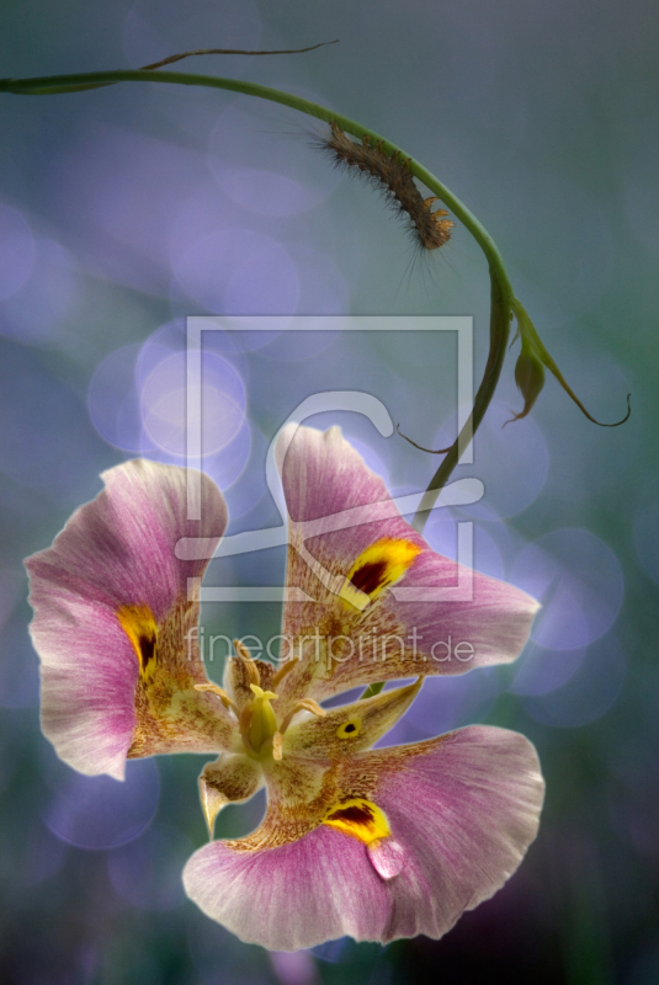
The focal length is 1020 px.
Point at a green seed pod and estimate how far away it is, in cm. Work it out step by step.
Pixel: (527, 379)
Edge pixels: (525, 416), (530, 347)
Apparent size = √((530 − 525)² + (416 − 347)²) = 69 px
Actual size ≈ 1.0 cm
Depth = focal length × actual size / apparent size = 1020 × 1.0 / 69 = 14.8 cm
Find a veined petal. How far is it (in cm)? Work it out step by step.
Pixel: (376, 869)
Edge pixels: (211, 916), (541, 781)
Apparent size = √((541 − 211)² + (916 − 781)²) = 357 px
Actual size ≈ 4.8 cm
Depth = focal length × actual size / apparent size = 1020 × 4.8 / 357 = 13.7 cm
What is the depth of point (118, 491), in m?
0.14
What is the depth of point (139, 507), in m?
0.15
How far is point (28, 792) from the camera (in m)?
0.21
